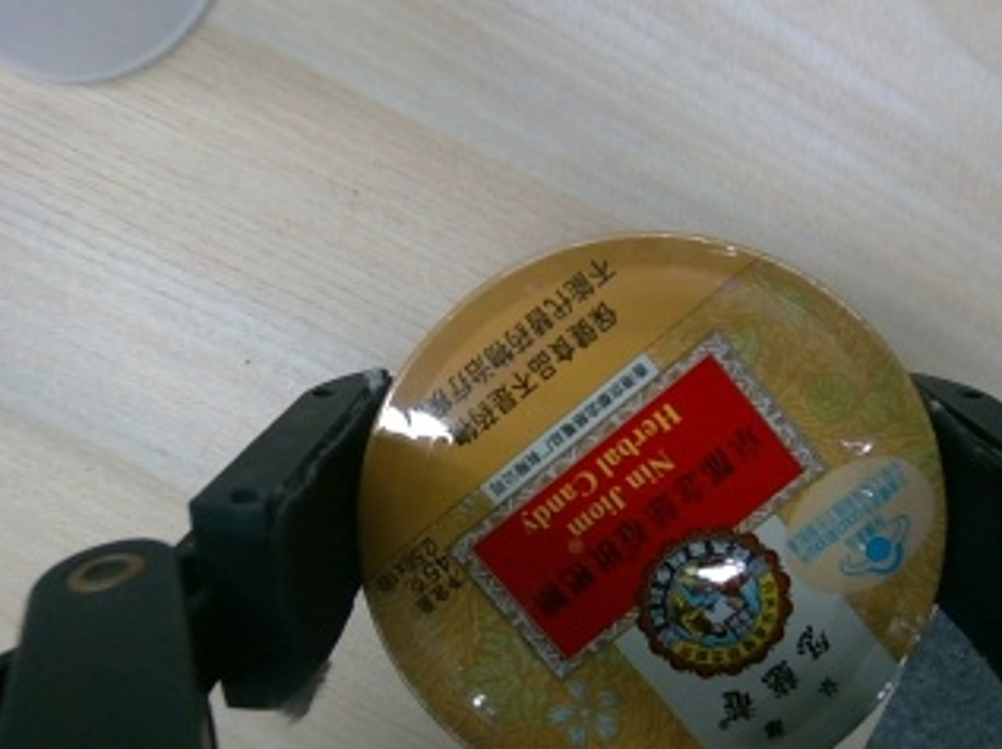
Answer: to be horizontally centred in the photo, the red label moves left.
Horizontal centring requires the round candy tin located at (655, 513) to move toward the left.
